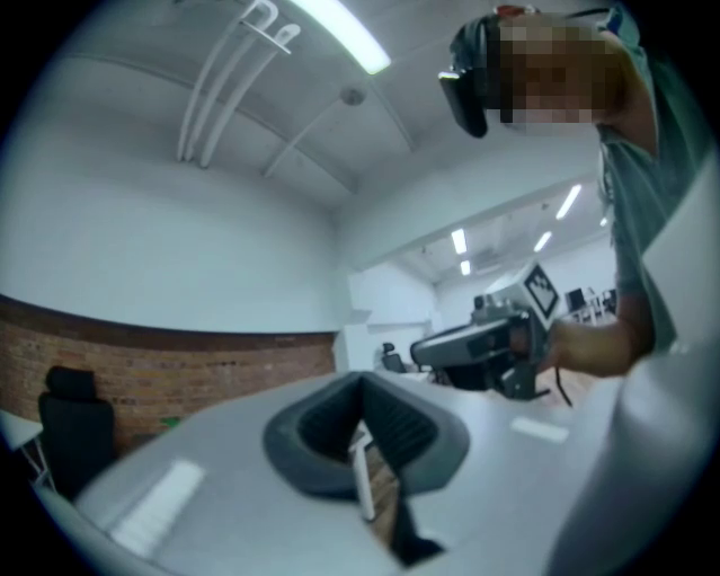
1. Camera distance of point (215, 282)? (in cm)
Around 97.8 cm
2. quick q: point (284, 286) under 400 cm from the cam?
Yes
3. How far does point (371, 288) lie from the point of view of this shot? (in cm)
Around 265.2 cm
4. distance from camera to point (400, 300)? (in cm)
Around 346.6 cm
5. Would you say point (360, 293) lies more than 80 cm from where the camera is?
Yes
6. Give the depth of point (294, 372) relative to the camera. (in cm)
Around 139.3 cm
